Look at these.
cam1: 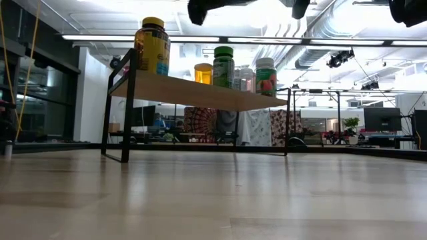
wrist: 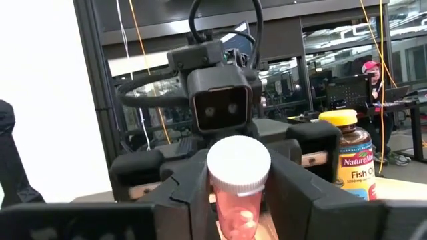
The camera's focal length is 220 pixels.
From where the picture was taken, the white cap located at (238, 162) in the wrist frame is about 0.09 m away.
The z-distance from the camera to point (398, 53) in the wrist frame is 3.54 m.
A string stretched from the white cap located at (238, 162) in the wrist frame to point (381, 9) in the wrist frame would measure 4.57 m.
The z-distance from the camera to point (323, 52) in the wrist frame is 3.56 m.
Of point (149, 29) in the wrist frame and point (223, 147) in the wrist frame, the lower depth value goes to point (223, 147) in the wrist frame.
